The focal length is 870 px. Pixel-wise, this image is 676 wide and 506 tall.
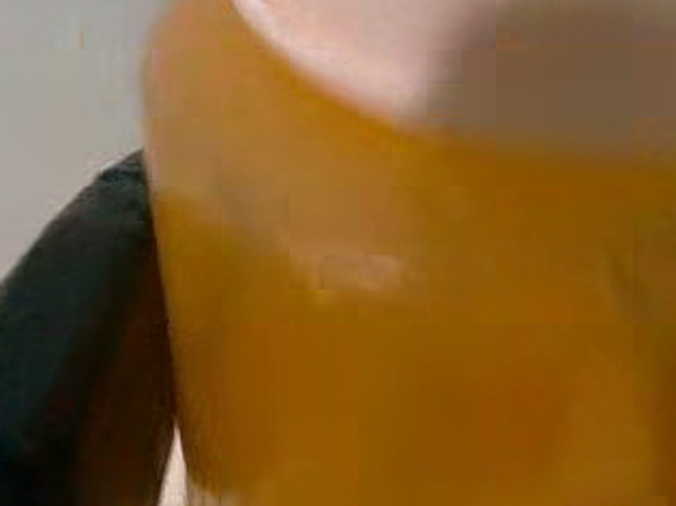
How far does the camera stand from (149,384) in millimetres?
70

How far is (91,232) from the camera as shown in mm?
69

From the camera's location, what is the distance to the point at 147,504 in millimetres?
74

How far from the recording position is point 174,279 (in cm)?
7.2

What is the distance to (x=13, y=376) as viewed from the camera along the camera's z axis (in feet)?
0.204
